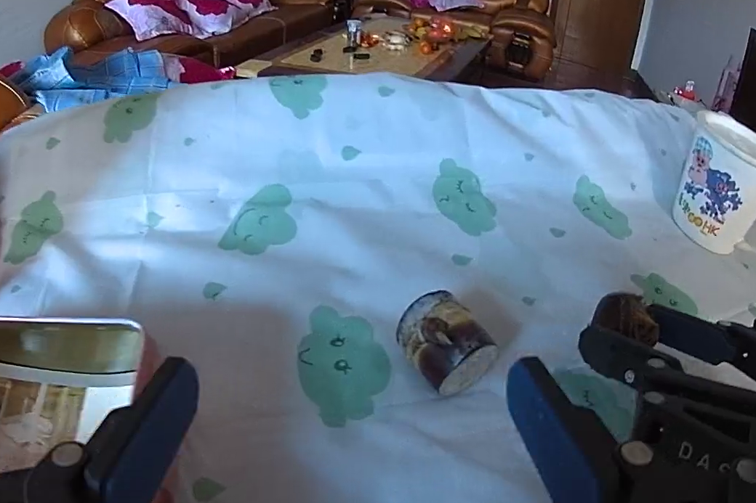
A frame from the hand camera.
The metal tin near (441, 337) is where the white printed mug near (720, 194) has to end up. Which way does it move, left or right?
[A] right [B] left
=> B
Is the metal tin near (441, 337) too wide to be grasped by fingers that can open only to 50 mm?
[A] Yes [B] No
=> B
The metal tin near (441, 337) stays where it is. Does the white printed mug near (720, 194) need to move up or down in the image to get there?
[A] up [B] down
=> B
